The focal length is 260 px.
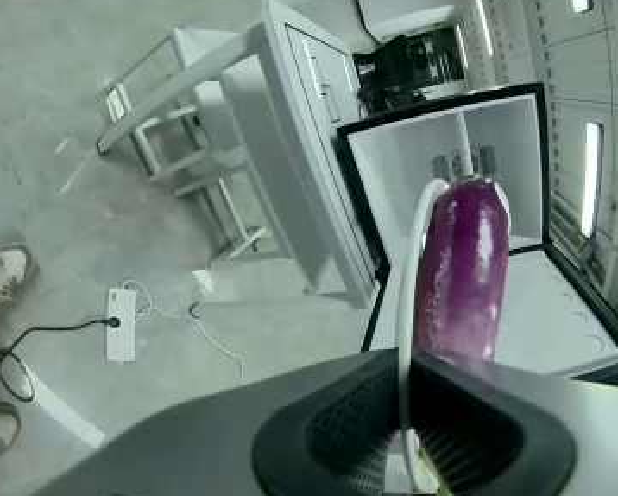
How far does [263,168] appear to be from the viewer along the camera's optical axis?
2.244 feet

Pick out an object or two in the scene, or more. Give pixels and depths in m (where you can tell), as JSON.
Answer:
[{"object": "plate", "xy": [408, 303]}, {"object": "eggplant", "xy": [463, 268], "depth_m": 0.101}, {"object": "fridge", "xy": [442, 156], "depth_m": 0.636}, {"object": "power strip", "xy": [126, 322]}]

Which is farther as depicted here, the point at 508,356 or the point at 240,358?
the point at 240,358

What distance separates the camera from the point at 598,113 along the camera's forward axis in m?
1.298

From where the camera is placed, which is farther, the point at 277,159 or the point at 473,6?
the point at 473,6

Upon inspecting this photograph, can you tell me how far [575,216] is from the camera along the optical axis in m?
2.166

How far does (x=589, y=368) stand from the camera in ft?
0.632

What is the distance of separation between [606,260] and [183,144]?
385.4 centimetres

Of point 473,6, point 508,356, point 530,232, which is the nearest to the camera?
point 508,356

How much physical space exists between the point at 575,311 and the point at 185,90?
3.078 ft

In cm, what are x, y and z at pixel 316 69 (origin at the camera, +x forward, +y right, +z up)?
(54.5, -0.5, 41.1)

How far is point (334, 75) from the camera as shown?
63.1 centimetres

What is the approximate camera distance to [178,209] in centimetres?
107.1

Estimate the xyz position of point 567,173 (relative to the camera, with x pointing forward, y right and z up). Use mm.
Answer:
(2236, 3324, 967)

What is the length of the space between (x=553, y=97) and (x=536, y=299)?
379.6 centimetres

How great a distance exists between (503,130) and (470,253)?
0.681 m

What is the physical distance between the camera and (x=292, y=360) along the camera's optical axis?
4.969 ft

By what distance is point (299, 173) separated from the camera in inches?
21.76
